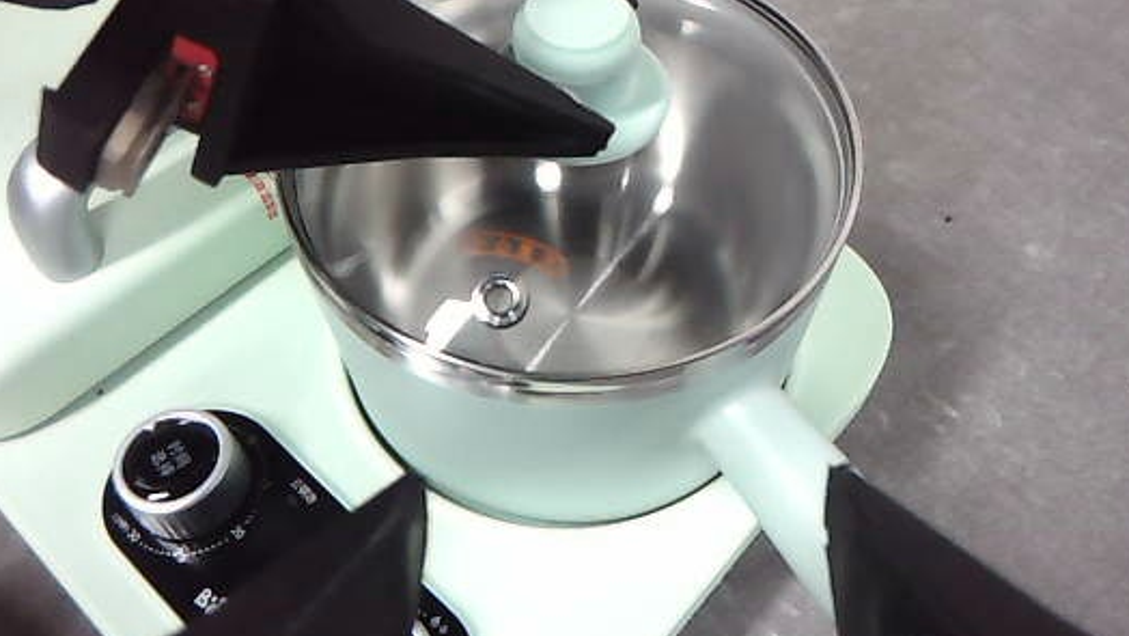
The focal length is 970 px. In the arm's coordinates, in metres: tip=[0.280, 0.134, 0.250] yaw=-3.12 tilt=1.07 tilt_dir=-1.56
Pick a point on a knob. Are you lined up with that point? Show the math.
Knob: at (576, 22)
Where the gripper would land if it went straight down: below the image
Offset right in the image ≈ -0.012 m
Offset up in the image ≈ 0.135 m
Image right, in the arm's axes = (cos(yaw), sin(yaw)) = (cos(-3.12), sin(-3.12)) = (-1.000, -0.022)
Image up, in the arm's axes = (-sin(yaw), cos(yaw)) = (0.022, -1.000)
Move = offset right · image right + offset up · image up = -0.012 · (-1.000, -0.022) + 0.135 · (0.022, -1.000) = (0.015, -0.135) m
Target = tip + move = (0.280, 0.134) + (0.015, -0.135) = (0.295, -0.001) m
Length of the move = √(0.015² + (-0.135)²) = 0.136 m
Lined up (within 0.02 m)? 0.136 ≥ 0.02, so no
